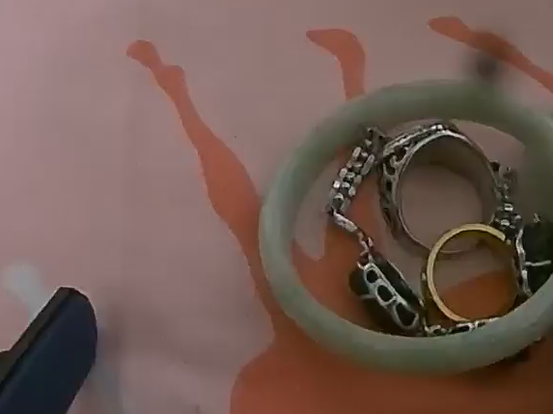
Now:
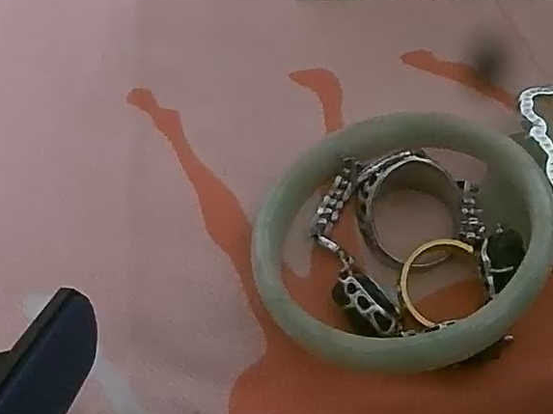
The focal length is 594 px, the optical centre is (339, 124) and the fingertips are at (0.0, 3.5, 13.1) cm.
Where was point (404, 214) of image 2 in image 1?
[430, 194]
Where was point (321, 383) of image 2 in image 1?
[336, 382]
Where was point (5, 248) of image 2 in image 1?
out of view
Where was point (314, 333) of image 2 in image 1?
[328, 326]
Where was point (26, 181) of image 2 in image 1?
[12, 139]
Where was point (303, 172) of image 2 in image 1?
[320, 141]
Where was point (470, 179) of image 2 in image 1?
[506, 162]
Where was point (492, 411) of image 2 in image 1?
out of view
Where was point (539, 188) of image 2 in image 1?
out of view
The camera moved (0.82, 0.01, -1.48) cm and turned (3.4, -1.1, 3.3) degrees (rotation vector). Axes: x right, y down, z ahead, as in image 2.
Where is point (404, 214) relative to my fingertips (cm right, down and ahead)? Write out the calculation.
In image 1: (430, 194)
Lens distortion: small
Corrected for the turn = (430, 194) rotated by (-3.4, 1.1, -3.3) degrees = (447, 225)
Disparity in x = 447 − 404 = 43 px
Pixels from centre = 447 − 339 = 108 px
Depth = (focal length × move right − pixels from centre × move ahead) / disparity = (594 × 0.82 − 108 × (-1.48)) / 43 = (487.08 − (-159.84)) / 43 = 646.92 / 43 = 15.0 cm
Right of the camera = (x − centre x) × depth / focal length = (404 − 339) × 15.0 / 594 = 1.6 cm
Down from the camera = (y − centre y) × depth / focal length = (214 − 124) × 15.0 / 594 = 2.3 cm
Offset = (right, down, depth) − fingertips = (1.6, 2.3, 15.0) − (0.0, 3.5, 13.1) = (1.6, -1.2, 1.9) cm
Between the fingers? no
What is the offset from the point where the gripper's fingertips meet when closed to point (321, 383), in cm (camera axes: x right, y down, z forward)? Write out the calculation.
In image 1: (336, 382)
Lens distortion: large, but it mostly cancels out here
Corrected for the turn = (336, 382) rotated by (-3.4, 1.1, -3.3) degrees = (364, 425)
Disparity in x = 364 − 321 = 43 px
Pixels from centre = 364 − 339 = 25 px
Depth = (focal length × move right − pixels from centre × move ahead) / disparity = (594 × 0.82 − 25 × (-1.48)) / 43 = (487.08 − (-37)) / 43 = 524.08 / 43 = 12.2 cm
Right of the camera ≈ -0.4 cm
Down from the camera ≈ 5.7 cm
Offset = (right, down, depth) − fingertips = (-0.4, 5.7, 12.2) − (0.0, 3.5, 13.1) = (-0.4, 2.2, -0.9) cm
Between the fingers? no
